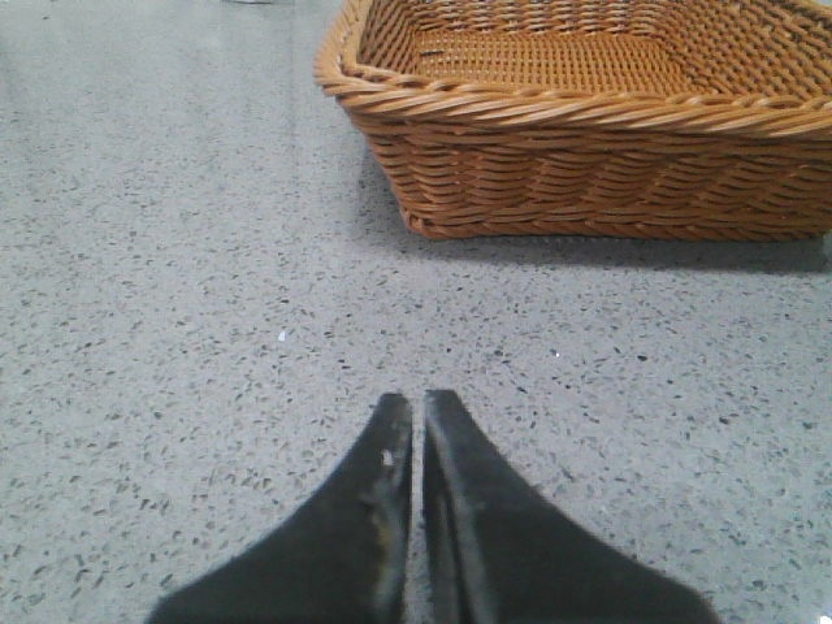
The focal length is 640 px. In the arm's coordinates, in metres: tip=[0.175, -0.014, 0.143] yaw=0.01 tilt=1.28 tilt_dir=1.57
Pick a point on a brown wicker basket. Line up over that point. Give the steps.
Brown wicker basket: at (607, 117)
Going straight down, the gripper lands at: (401, 582)
Error right in the image ≈ 0.056 m
Error up in the image ≈ 0.111 m
Image right, in the arm's axes = (cos(yaw), sin(yaw)) = (cos(0.01), sin(0.01)) = (1.000, 0.010)
Image up, in the arm's axes = (-sin(yaw), cos(yaw)) = (-0.010, 1.000)
Move = error right × image right + error up × image up = 0.056 × (1.000, 0.010) + 0.111 × (-0.010, 1.000) = (0.055, 0.112) m
Goal = tip + move = (0.175, -0.014) + (0.055, 0.112) = (0.230, 0.098) m
Distance to move = √(0.055² + 0.112²) = 0.125 m
Lined up before moving (within 0.02 m)? 0.125 ≥ 0.02, so no
